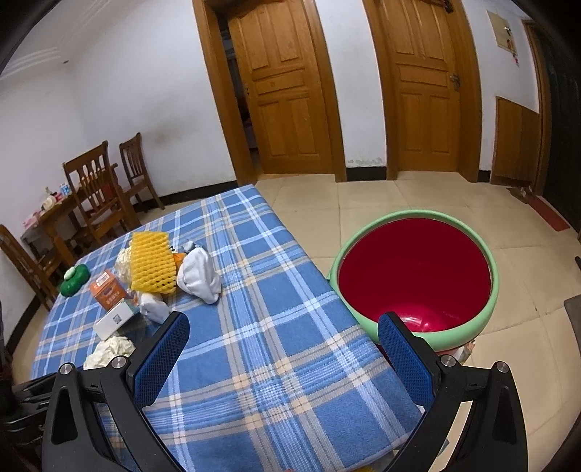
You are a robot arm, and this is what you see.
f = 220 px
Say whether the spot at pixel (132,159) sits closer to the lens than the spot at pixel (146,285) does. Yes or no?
no
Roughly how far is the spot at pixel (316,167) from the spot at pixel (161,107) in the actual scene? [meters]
~1.62 meters
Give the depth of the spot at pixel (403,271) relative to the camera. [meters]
~0.39 meters
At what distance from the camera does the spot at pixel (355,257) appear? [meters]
~0.35 meters
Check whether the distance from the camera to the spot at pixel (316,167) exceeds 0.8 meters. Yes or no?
yes
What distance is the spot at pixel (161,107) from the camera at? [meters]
~1.56 meters
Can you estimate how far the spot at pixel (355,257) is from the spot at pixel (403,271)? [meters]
~0.12 meters
